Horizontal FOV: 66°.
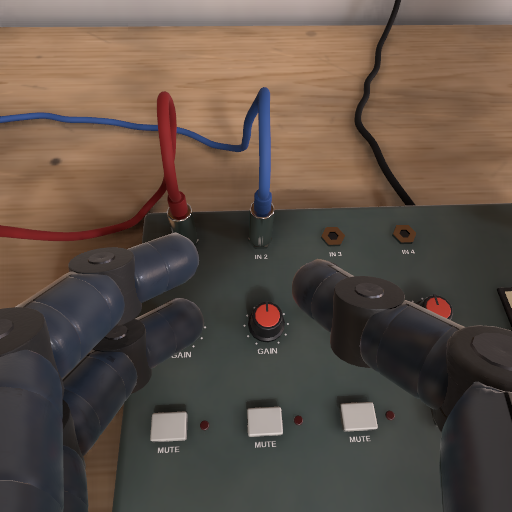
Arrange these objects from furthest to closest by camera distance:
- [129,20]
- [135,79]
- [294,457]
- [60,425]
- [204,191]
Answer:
[129,20] → [135,79] → [204,191] → [294,457] → [60,425]

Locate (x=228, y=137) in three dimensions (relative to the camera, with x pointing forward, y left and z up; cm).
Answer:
(34.3, 2.4, 10.3)

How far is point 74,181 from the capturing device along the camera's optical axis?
314 mm

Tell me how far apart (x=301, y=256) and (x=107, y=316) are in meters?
0.15

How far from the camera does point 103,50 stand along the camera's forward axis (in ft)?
1.32

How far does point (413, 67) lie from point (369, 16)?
0.320 ft

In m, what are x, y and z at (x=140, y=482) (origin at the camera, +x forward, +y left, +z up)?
(0.172, 0.050, -0.099)

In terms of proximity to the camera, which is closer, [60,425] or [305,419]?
[60,425]

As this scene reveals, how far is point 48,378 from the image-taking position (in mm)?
66

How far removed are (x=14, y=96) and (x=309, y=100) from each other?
0.27 m

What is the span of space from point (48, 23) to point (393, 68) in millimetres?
377

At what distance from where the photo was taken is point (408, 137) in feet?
1.14

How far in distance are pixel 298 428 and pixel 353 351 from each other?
0.321 ft

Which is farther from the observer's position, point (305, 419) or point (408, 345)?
point (305, 419)

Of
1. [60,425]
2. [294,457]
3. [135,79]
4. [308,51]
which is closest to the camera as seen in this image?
[60,425]

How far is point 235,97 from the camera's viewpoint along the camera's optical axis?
14.56 inches

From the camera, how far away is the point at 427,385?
0.09m

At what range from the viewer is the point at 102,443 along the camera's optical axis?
0.719ft

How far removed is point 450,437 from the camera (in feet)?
0.22

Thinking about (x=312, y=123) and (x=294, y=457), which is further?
(x=312, y=123)

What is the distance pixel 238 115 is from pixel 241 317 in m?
0.22

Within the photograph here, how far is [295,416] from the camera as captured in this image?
0.608 ft

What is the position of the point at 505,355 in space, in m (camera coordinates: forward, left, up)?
(0.078, -0.049, -0.020)
